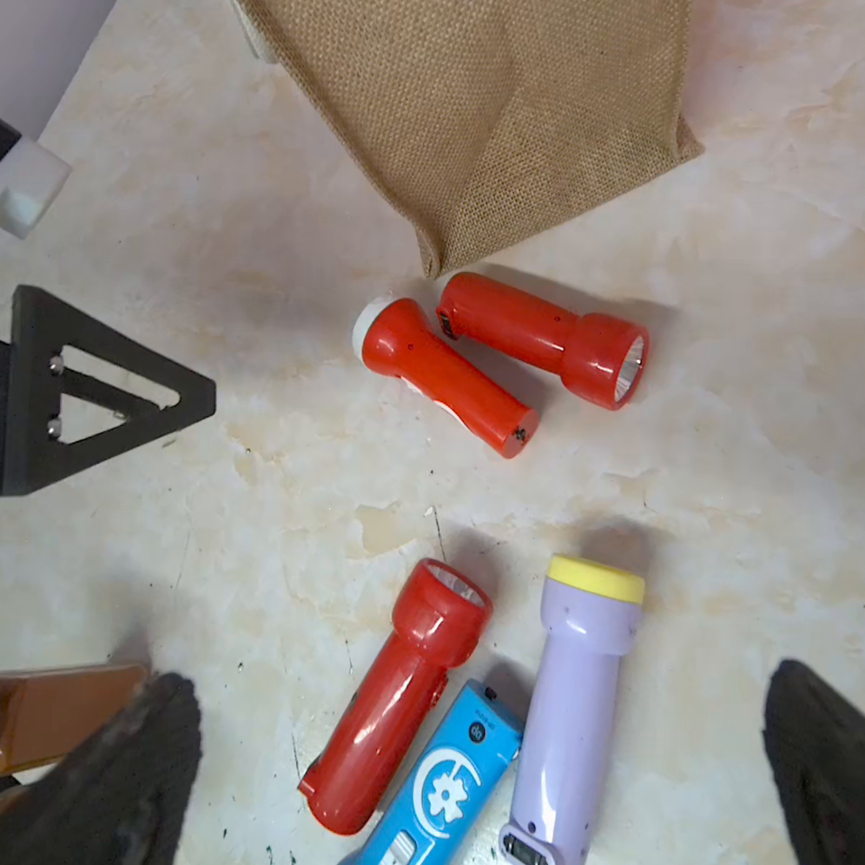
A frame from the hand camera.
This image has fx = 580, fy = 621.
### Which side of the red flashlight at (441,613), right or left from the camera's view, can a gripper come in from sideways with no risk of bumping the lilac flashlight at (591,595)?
left

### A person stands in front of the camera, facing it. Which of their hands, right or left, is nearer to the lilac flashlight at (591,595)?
left

